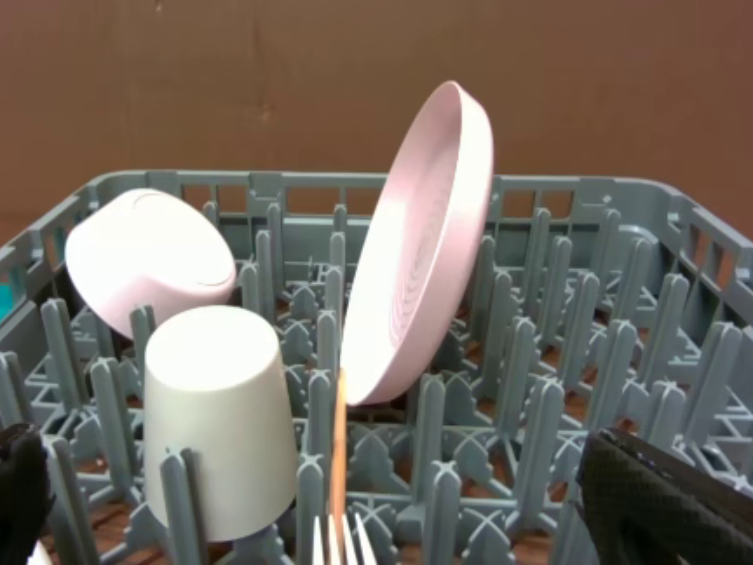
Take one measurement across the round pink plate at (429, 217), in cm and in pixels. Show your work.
True size ≈ 15.2 cm
Edges: (369, 401), (470, 98)
Apparent size = √((470 - 369)² + (401 - 98)²) = 319 px
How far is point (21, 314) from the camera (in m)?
0.375
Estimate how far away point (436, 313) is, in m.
0.239
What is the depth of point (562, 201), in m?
0.497
